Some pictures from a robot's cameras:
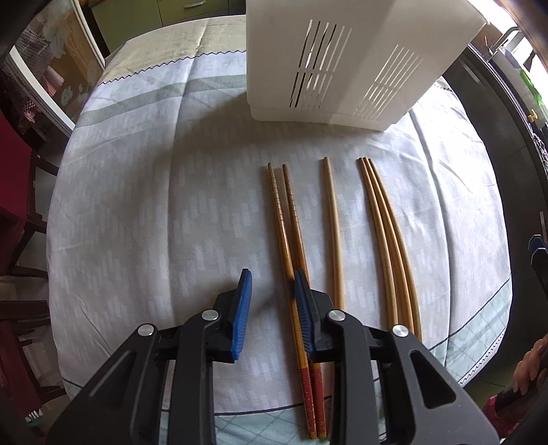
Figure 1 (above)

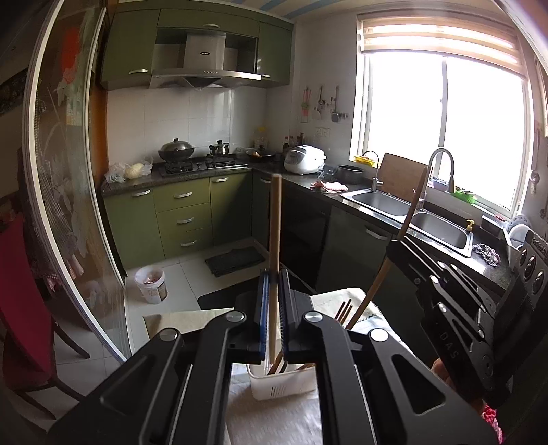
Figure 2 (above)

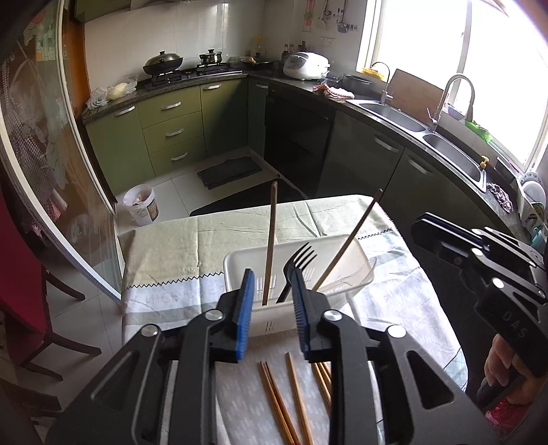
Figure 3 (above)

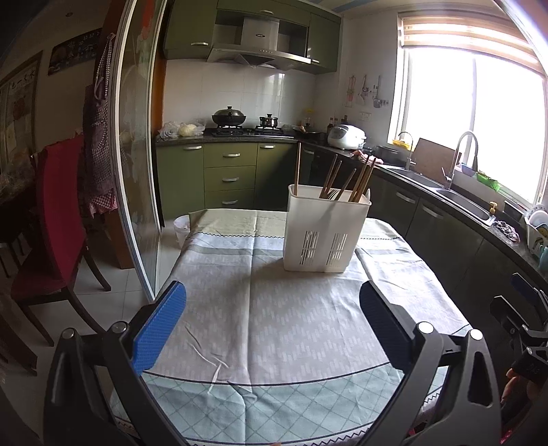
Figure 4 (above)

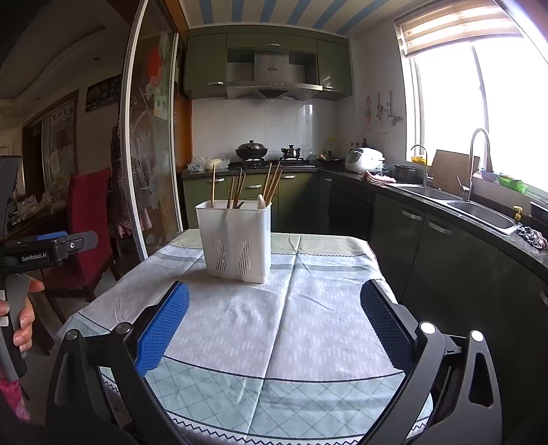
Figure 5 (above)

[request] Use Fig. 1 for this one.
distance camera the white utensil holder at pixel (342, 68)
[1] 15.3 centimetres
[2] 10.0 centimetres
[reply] 2
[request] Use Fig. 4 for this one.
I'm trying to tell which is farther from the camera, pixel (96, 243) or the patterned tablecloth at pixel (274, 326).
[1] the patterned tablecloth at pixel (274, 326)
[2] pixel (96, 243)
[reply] 2
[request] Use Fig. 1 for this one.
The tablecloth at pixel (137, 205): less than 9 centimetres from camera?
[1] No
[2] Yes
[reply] 1
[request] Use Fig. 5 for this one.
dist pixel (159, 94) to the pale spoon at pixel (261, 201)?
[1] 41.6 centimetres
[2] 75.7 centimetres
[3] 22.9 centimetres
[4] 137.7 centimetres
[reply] 4
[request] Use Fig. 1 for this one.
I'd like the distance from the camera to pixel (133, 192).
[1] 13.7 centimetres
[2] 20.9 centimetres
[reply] 1
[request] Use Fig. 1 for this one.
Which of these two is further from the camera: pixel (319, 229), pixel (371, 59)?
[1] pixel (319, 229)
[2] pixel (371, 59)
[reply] 1
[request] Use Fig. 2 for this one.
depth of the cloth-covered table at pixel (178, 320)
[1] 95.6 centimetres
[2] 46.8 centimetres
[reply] 2
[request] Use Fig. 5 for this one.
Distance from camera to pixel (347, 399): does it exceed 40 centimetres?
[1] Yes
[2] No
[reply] 2
